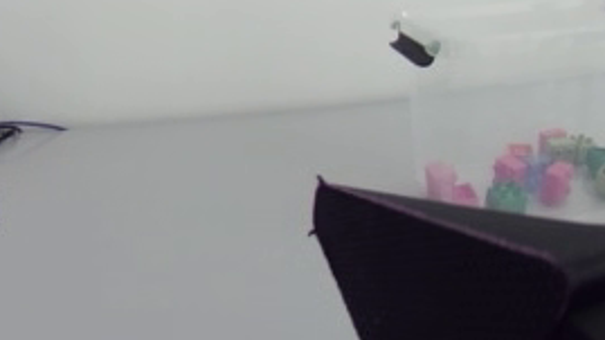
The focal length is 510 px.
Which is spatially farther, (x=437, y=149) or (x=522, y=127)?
(x=437, y=149)

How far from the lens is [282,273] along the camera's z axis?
417mm

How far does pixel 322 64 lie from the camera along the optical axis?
795 mm

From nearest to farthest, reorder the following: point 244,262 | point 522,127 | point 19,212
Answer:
point 522,127
point 244,262
point 19,212

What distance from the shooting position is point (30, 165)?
633 millimetres

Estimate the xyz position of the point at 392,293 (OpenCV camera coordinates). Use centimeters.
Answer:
(1.6, 2.1, 8.6)

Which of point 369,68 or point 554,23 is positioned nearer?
point 554,23

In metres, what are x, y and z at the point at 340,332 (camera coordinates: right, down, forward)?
(0.032, 0.114, 0.349)

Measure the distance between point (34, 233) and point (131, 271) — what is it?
5.37 inches

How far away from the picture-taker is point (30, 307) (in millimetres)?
362

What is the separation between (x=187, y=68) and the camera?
771mm

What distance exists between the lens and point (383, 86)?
2.699 feet

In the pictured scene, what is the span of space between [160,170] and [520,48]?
1.453 feet

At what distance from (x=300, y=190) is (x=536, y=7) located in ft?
1.103

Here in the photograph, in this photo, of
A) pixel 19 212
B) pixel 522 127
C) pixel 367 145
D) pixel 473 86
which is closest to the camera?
pixel 473 86

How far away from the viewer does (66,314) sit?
359 mm

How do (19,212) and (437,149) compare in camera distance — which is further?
(19,212)

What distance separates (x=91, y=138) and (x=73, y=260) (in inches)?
13.61

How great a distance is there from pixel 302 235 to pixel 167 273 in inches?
4.97

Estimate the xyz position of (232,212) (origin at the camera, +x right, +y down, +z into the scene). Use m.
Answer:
(-0.069, 0.044, 0.515)

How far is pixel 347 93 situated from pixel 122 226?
451 millimetres

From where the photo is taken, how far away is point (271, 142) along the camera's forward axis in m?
0.690

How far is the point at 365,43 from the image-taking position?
79.1 centimetres
